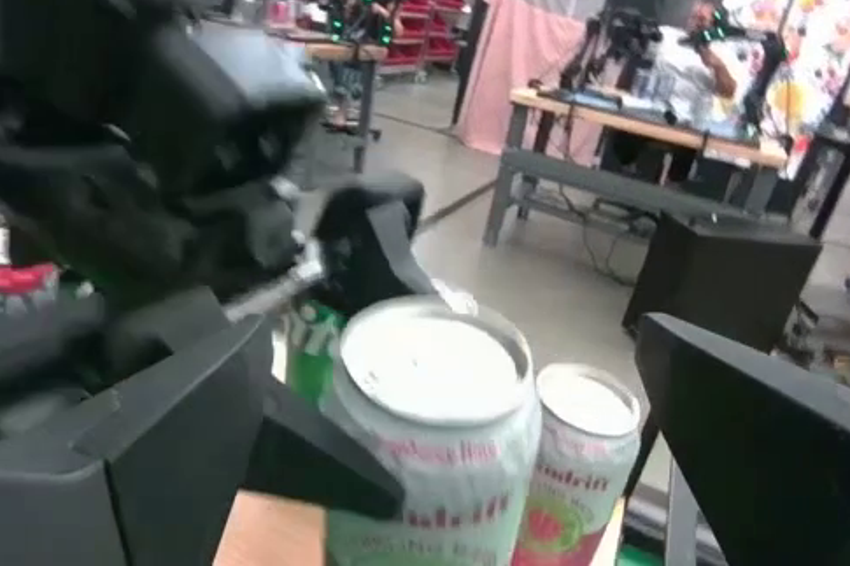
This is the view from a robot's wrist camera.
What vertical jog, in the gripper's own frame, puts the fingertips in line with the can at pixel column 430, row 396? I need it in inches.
It's 1.3 in down in the gripper's frame.

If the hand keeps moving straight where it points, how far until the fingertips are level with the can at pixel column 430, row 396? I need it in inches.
1.2 in ahead.

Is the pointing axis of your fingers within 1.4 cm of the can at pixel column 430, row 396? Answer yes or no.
no

